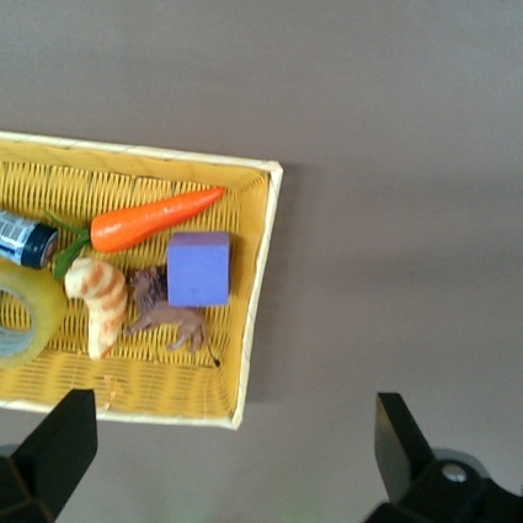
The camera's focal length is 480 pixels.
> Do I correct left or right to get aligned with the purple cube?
left
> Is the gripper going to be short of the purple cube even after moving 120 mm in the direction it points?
yes
